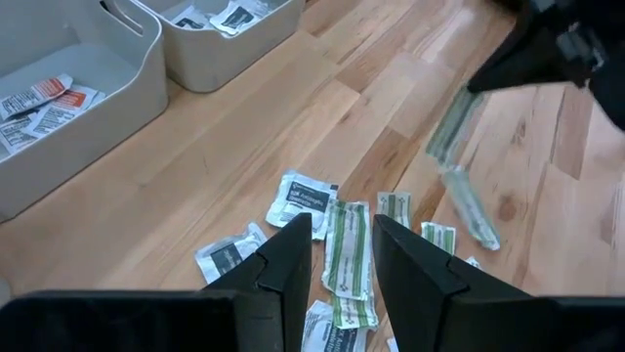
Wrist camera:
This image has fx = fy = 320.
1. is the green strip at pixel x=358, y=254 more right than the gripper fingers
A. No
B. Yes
B
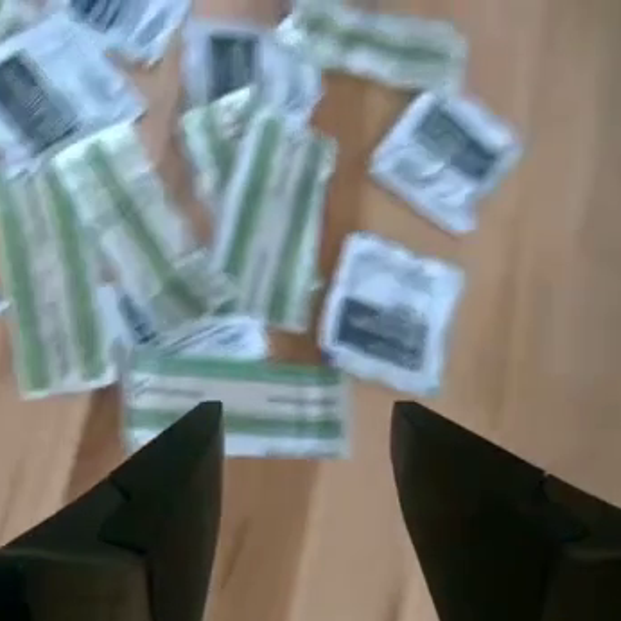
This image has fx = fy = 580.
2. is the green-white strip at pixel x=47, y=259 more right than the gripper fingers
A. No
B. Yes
A
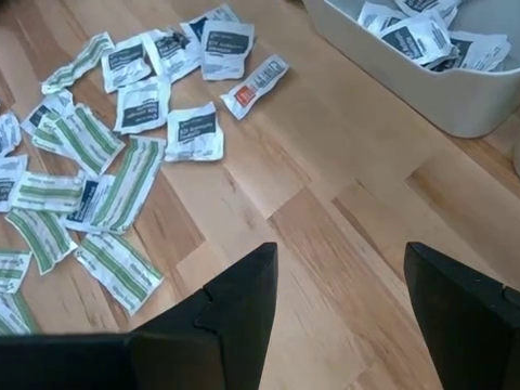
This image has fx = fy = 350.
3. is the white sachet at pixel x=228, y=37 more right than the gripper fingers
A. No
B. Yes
A
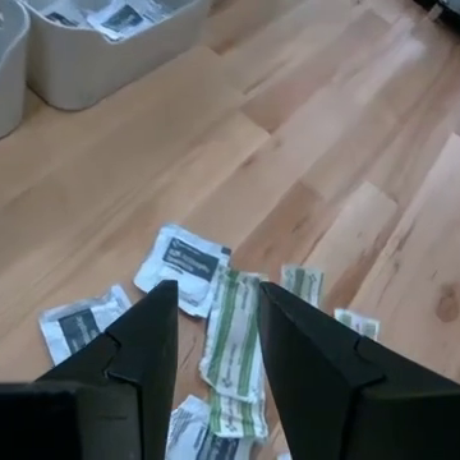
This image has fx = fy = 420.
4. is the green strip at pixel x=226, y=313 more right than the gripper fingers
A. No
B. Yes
B
